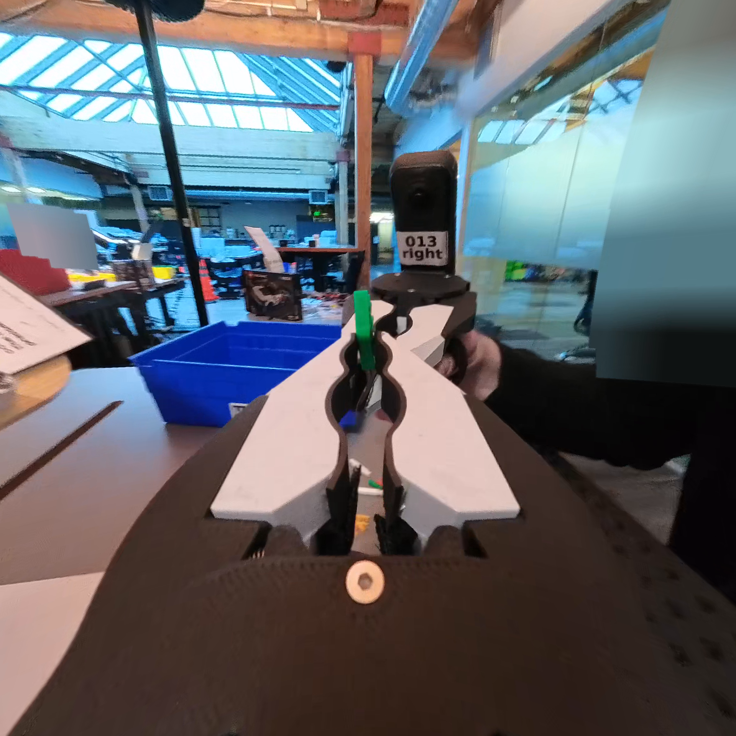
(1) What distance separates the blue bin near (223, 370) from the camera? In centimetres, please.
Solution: Maybe 38.0 centimetres.
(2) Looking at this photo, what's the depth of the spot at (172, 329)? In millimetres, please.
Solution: About 3336 millimetres.
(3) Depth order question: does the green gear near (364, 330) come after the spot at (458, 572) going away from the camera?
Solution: Yes.
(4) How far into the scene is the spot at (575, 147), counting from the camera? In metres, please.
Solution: About 2.238 metres.
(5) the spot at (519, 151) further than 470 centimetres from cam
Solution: No.
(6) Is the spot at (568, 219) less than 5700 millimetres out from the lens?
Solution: Yes.
